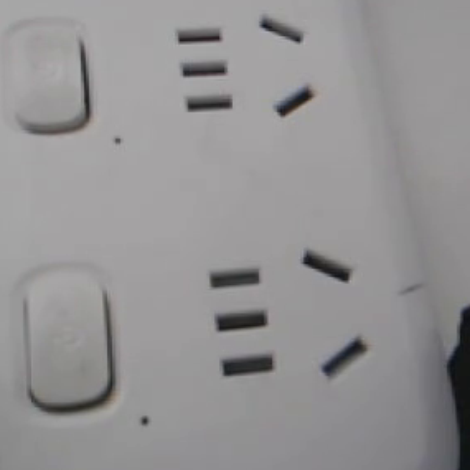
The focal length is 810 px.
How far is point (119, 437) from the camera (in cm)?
10.9
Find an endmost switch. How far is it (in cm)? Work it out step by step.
Location: (65, 300)
Opposite edges: (62, 267), (72, 407)
Size in pixels = sqrt((72 - 62)^2 + (407 - 267)^2) = 140 px
Real size: about 1.9 cm
Depth = focal length * real size / size in pixels = 810 * 1.9 / 140 = 11.0 cm
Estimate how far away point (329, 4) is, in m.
0.14
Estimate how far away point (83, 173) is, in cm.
12.2
